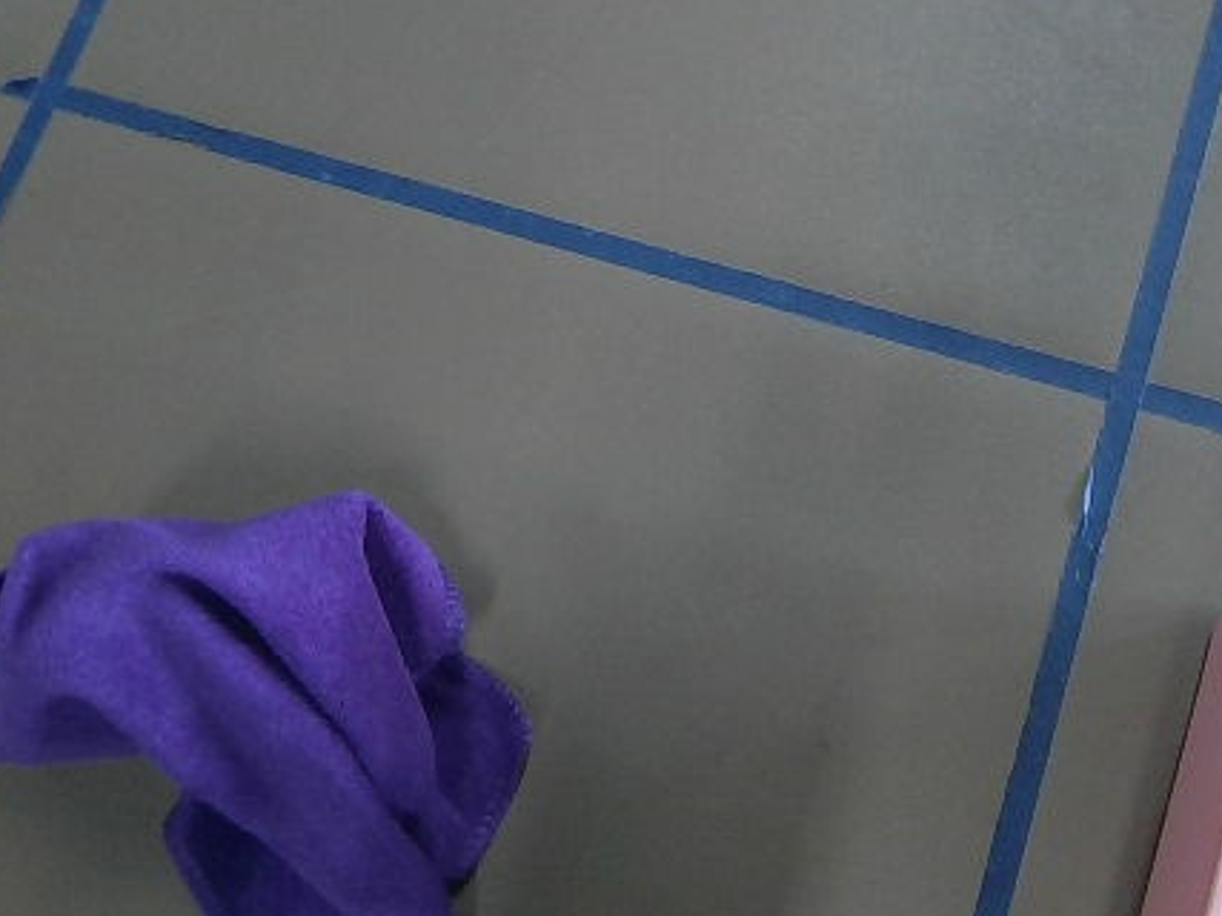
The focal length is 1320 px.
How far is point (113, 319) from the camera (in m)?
0.464
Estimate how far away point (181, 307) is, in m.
0.464
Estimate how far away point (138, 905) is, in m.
0.417
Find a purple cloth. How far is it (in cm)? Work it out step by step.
Location: (273, 656)
Opposite edges: (80, 525), (447, 907)
Size in pixels = √((447 − 80)² + (907 − 525)²) = 530 px
Physical size ≈ 15.1 cm
Distance from the camera = focal length × physical size ÷ size in pixels = 1320 × 15.1 ÷ 530 = 37.6 cm
